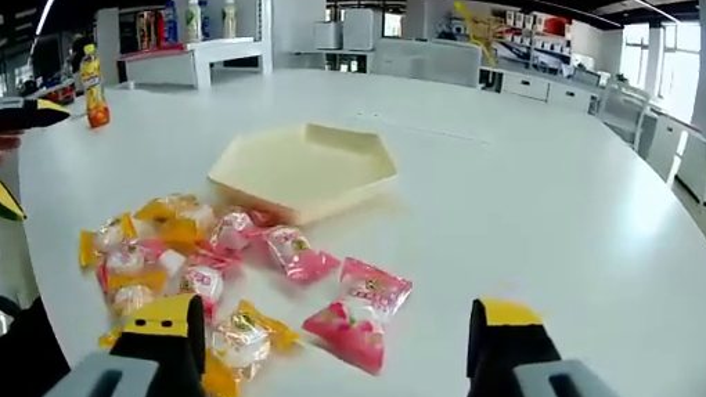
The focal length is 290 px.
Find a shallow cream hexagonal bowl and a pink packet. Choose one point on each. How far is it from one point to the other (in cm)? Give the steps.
Shallow cream hexagonal bowl: pixel (303, 173), depth ≈ 34.8 cm
Pink packet: pixel (353, 322), depth ≈ 15.0 cm
Gap in the image plane ≈ 9.2 cm
Depth gap = 34.8 − 15.0 = 19.8 cm
Straight-line distance = √(gap in the image plane² + depth gap²) = √(9.2² + 19.8²) = 21.8 cm
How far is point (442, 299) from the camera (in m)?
0.182
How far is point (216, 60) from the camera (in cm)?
95.9
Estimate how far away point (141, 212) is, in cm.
23.7
